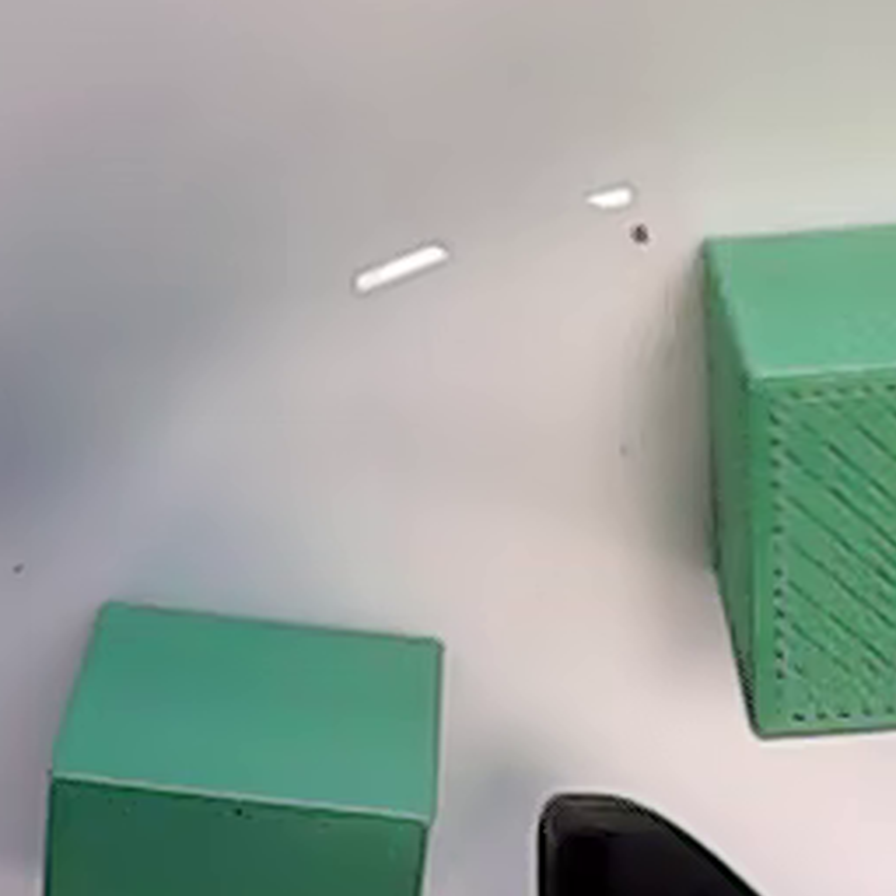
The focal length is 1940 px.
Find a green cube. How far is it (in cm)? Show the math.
Pixel: (246, 764)
Edges: (51, 838), (419, 882)
Size in pixels = √((419 − 51)² + (882 − 838)²) = 371 px
Actual size ≈ 1.9 cm
Depth = focal length × actual size ÷ size in pixels = 1940 × 1.9 ÷ 371 = 9.9 cm
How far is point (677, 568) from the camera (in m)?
0.119
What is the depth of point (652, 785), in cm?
12.4
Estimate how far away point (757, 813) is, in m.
0.124
